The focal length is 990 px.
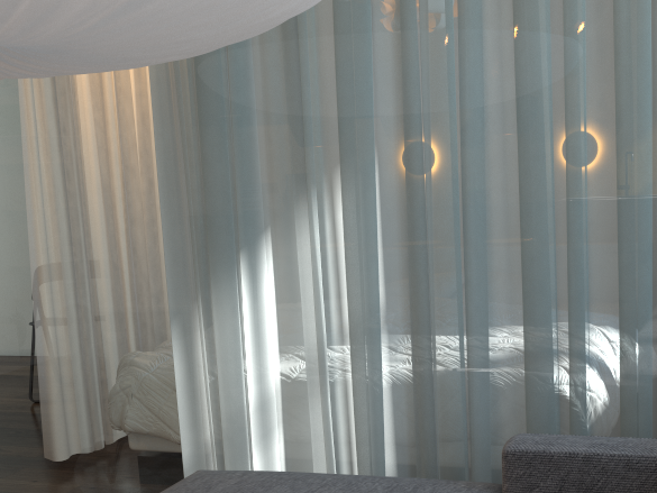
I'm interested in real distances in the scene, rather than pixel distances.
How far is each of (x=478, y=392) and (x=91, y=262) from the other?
1.29 meters

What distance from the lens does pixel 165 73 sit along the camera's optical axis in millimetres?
2984

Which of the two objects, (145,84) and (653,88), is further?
(145,84)

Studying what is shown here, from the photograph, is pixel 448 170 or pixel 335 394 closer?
pixel 448 170

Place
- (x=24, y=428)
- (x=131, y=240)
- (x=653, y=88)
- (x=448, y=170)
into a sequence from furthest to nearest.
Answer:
(x=24, y=428), (x=131, y=240), (x=448, y=170), (x=653, y=88)

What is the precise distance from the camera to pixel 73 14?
150 cm

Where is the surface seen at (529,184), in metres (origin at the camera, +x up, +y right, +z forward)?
(0.16, 0.52, 2.59)

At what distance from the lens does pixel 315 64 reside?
280cm

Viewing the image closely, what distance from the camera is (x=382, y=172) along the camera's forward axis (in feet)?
9.00

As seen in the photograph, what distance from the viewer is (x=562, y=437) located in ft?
7.69

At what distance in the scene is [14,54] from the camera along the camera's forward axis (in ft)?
6.28

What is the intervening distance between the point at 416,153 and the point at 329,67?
339mm

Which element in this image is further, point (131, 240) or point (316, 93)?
point (131, 240)

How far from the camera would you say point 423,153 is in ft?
8.84

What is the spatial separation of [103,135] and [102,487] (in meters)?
1.13

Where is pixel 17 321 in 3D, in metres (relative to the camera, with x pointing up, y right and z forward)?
(-0.25, -1.01, 3.30)

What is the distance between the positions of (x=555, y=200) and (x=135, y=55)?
1.19m

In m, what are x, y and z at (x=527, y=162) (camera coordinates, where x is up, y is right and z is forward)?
(0.22, 0.52, 2.58)

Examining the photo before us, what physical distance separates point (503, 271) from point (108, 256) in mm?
1248

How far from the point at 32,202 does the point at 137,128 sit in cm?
46

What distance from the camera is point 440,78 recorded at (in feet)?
8.71

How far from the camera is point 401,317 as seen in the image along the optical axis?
2760mm

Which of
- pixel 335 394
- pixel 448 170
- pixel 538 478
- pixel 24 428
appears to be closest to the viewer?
pixel 538 478
